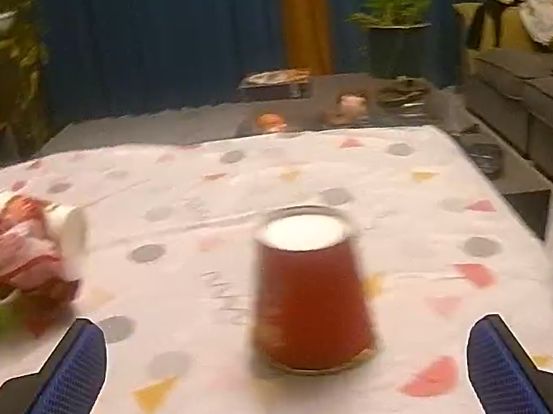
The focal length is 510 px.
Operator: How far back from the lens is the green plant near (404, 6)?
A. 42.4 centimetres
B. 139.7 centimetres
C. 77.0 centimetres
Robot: B.
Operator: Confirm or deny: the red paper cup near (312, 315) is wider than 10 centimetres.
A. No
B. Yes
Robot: A.
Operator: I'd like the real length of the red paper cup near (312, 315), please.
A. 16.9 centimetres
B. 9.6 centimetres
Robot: B.
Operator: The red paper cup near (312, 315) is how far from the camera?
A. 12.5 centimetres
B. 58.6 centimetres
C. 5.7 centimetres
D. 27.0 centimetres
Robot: D.
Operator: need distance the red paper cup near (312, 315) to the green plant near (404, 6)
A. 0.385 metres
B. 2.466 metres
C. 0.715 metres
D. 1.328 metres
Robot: D.
